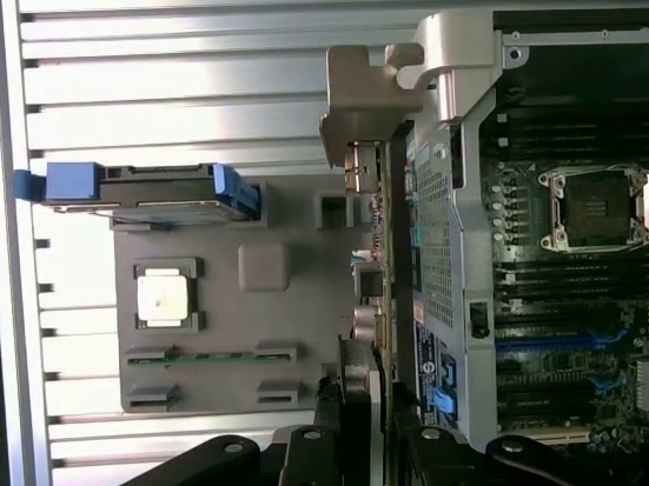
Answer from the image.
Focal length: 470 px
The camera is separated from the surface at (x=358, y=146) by 0.141 m.
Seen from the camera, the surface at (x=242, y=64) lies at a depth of 0.425 m.
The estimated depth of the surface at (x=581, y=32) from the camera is 0.252 m.
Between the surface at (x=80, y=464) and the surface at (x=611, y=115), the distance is 0.573 m.
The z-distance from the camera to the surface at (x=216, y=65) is 0.426 m.
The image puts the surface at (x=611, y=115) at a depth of 0.397 m.
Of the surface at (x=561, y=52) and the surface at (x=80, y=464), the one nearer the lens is the surface at (x=561, y=52).
